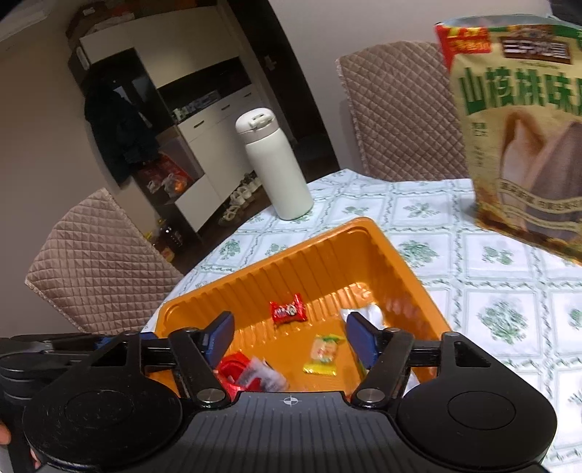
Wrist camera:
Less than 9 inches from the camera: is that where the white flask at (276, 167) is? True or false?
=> false
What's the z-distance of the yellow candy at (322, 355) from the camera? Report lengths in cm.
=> 24.1
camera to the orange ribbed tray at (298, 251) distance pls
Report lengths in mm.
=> 284
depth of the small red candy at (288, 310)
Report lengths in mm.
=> 288
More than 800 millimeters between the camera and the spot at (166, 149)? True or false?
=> true
